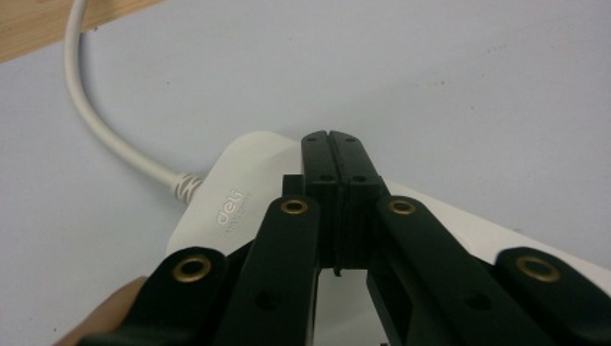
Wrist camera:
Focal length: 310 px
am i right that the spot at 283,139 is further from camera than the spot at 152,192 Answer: No
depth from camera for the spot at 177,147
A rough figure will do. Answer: It's roughly 17 centimetres from the lens.
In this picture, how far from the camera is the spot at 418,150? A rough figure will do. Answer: Estimated at 15 centimetres.
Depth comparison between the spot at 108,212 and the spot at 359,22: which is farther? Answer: The spot at 359,22 is deeper.
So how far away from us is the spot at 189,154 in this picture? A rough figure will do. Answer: I'd say 16 centimetres.
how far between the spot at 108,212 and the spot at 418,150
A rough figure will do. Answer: About 15 centimetres.
